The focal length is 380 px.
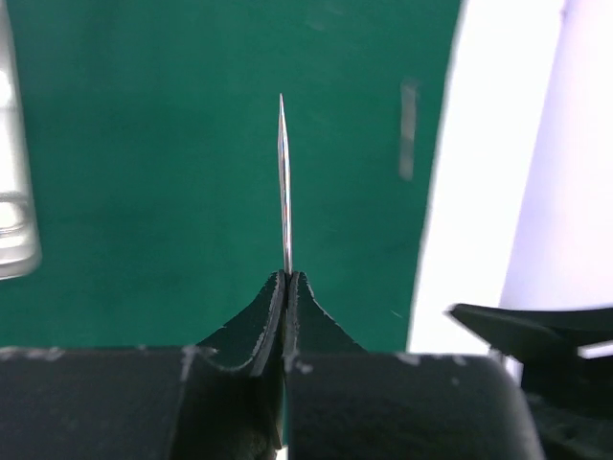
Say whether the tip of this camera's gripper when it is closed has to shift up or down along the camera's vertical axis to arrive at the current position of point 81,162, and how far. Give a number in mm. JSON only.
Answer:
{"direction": "up", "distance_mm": 68}

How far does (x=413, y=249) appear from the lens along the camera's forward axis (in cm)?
53.5

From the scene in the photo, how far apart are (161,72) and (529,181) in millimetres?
762

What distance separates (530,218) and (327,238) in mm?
574

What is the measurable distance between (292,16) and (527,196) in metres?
0.666

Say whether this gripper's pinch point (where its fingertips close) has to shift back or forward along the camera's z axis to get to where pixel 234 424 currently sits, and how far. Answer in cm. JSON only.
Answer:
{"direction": "back", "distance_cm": 9.6}

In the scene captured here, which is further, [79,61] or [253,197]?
[253,197]

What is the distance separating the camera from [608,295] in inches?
27.27

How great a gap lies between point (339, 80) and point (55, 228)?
0.291 metres

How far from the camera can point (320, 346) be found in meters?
0.077

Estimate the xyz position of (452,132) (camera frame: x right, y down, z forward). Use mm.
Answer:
(210, -144, 531)

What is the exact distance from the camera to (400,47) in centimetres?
43.1

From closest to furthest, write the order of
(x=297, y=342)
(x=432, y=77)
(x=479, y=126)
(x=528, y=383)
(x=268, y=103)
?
(x=297, y=342) → (x=528, y=383) → (x=268, y=103) → (x=432, y=77) → (x=479, y=126)

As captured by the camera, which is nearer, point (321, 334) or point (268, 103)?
point (321, 334)

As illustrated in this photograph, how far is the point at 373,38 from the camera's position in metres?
0.402

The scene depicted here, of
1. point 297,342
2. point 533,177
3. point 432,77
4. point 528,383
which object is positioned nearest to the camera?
point 297,342

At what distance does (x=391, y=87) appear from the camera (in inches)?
17.18

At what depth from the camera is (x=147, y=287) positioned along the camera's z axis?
0.316m

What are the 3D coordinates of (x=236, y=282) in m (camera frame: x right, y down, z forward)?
(-0.067, 0.047, 0.368)

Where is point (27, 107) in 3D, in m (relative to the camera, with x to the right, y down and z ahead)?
(-0.179, -0.081, 0.240)

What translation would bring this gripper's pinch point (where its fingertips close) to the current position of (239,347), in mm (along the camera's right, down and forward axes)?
(-8, 6, -73)

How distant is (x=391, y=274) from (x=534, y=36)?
47.1cm

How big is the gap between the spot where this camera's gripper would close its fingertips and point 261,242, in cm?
23.0

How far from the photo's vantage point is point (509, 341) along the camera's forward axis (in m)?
0.290

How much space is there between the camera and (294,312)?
9.8 cm

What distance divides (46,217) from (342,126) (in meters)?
0.284

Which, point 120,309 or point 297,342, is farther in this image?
point 120,309
